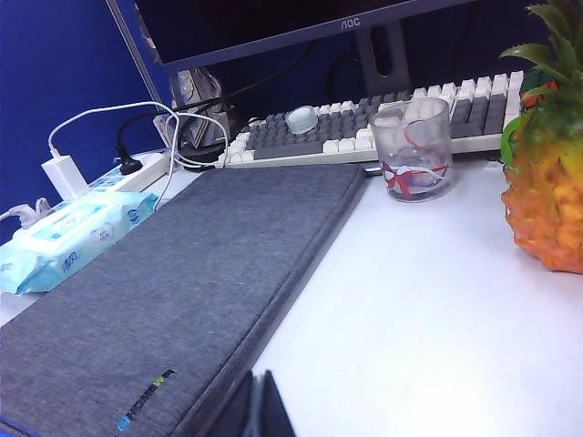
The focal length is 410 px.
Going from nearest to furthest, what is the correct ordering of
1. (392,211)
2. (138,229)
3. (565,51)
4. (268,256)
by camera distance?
(565,51) → (268,256) → (392,211) → (138,229)

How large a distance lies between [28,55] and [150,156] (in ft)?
0.821

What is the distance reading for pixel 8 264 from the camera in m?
0.506

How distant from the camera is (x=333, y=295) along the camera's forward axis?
36.3cm

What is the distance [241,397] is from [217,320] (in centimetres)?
27.1

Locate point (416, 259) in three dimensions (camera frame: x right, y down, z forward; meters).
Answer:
(0.108, 0.038, 0.374)

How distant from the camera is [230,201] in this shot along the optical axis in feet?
1.771

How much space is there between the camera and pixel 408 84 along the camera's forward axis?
23.62 inches

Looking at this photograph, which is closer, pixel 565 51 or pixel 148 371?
pixel 565 51

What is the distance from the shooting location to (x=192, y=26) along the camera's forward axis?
1.902 feet

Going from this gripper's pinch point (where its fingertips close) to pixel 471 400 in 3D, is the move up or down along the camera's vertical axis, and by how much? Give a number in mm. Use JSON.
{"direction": "down", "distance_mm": 73}

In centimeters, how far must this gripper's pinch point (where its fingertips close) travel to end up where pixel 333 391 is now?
20.5

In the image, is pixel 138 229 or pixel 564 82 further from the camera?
pixel 138 229

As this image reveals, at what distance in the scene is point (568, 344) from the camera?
262mm

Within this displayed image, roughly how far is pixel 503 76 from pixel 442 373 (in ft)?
1.339

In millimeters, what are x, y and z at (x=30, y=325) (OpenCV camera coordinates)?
(-263, 107, 410)

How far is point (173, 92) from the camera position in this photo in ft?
2.335

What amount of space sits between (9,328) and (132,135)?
21.16 inches

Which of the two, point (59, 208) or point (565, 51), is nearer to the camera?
point (565, 51)

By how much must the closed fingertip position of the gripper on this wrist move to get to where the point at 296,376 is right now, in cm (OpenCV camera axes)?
(0.9, 7.8, 20.5)

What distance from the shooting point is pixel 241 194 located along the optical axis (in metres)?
0.549

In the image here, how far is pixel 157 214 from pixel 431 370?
42.1 centimetres

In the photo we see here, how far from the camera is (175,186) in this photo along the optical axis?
719mm

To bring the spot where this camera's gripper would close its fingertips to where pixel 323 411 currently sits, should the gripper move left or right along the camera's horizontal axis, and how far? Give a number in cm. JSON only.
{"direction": "right", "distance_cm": 2.7}

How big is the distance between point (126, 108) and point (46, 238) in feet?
1.336

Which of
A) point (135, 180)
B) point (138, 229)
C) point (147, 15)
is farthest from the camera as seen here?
point (135, 180)

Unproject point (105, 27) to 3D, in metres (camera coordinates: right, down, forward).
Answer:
(-0.373, -0.369, 0.811)
